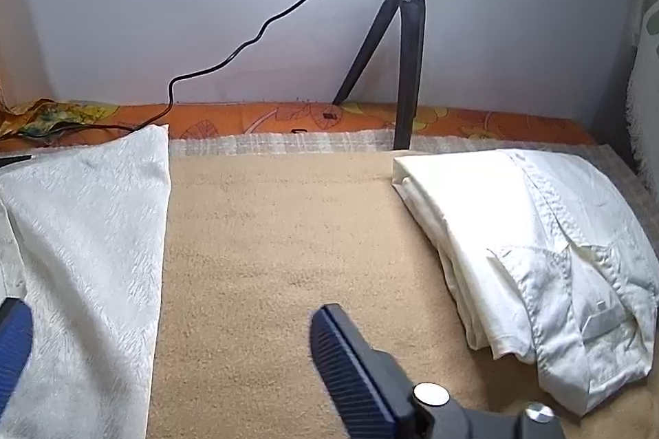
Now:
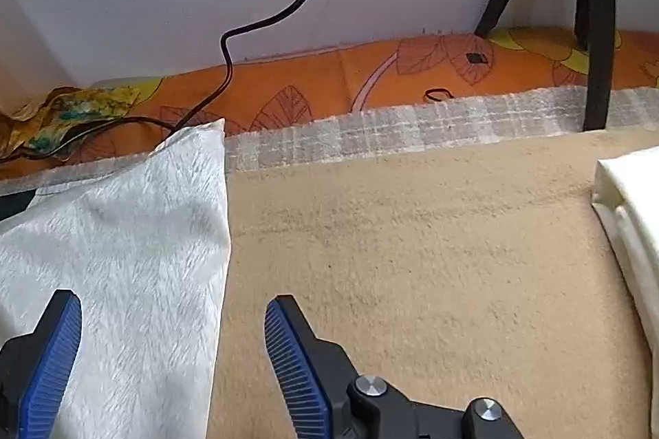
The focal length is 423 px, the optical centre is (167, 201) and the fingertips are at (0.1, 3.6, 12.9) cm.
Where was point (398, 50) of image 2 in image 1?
[278, 108]
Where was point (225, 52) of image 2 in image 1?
[170, 91]
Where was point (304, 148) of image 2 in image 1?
[213, 149]
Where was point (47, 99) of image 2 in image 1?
[35, 104]
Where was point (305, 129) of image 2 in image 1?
[215, 140]
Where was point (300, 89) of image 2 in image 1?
[212, 122]
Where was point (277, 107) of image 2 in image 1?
[197, 130]
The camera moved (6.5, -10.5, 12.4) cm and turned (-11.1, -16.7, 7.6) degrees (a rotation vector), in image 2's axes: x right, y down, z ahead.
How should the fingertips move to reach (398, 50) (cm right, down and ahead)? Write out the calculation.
In image 1: (278, 108)
Lens distortion: too large to triangulate
Depth by eye ≈ 24.9 cm
Right of the camera ≈ 16.1 cm
Down from the camera ≈ -10.5 cm
Offset = (right, down, depth) - fingertips = (16.1, -10.5, 24.9) - (0.1, 3.6, 12.9) = (16.0, -14.1, 12.0) cm
Between the fingers? no
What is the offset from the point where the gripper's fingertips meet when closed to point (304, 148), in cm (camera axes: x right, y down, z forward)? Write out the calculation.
In image 1: (213, 149)
Lens distortion: small
Without the rotation = (213, 149) rotated by (11.1, 16.7, -7.6) degrees = (337, 39)
Parallax in y = 39 - 148 = -109 px
Pixels from centre = 39 - 201 = -162 px
Depth = (focal length * move down - pixels from centre * move ahead) / parallax = (423 * (-10.5) - (-162) * 12.4) / (-109) = (-4441.5 - (-2008.8)) / (-109) = -2432.7 / (-109) = 22.3 cm
Right of the camera ≈ 7.5 cm
Down from the camera ≈ -2.9 cm
Offset = (right, down, depth) - fingertips = (7.5, -2.9, 22.3) - (0.1, 3.6, 12.9) = (7.4, -6.5, 9.4) cm
Between the fingers? no
